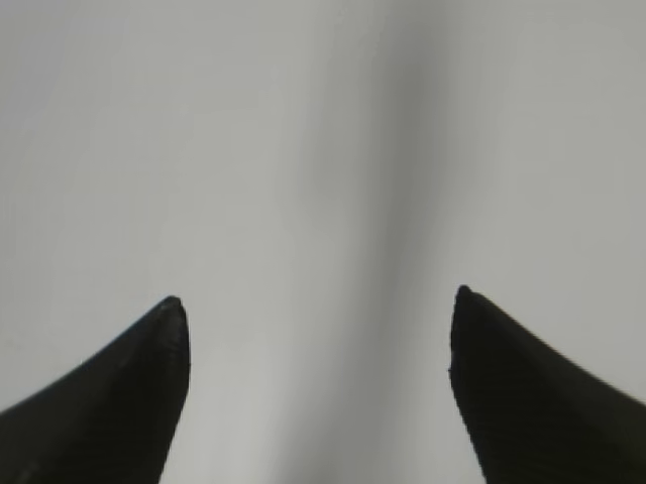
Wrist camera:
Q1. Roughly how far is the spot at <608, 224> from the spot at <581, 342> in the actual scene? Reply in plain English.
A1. I'd say 9.7 cm.

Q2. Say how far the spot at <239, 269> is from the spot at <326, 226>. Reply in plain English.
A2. About 7.7 cm.

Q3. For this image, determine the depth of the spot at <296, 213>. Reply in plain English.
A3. Approximately 39.6 cm.

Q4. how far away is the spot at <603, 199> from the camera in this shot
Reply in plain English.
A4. The camera is 40.2 cm from the spot at <603, 199>.

